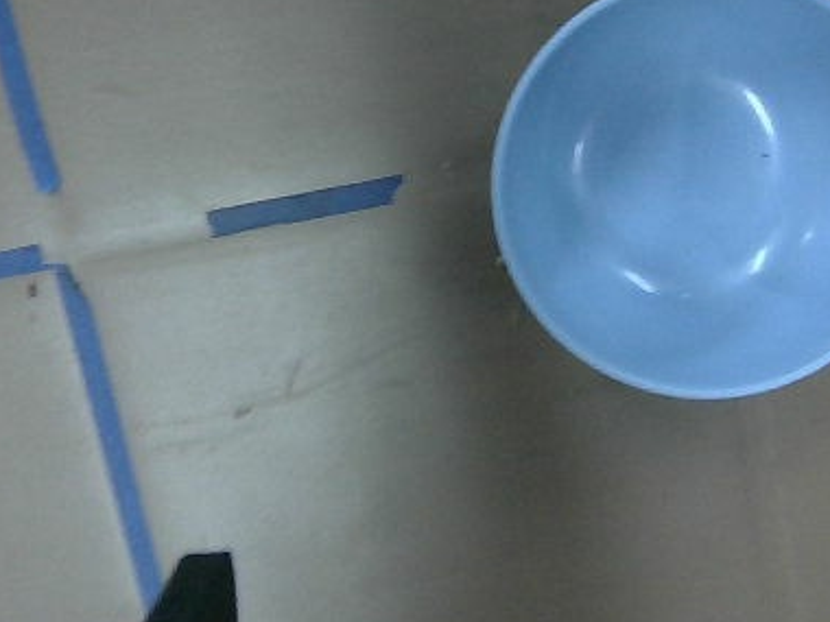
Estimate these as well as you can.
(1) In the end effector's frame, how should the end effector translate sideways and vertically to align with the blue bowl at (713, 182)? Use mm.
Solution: Right by 74 mm / up by 41 mm.
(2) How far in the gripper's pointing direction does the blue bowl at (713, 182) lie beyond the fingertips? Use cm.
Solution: 20.8 cm.
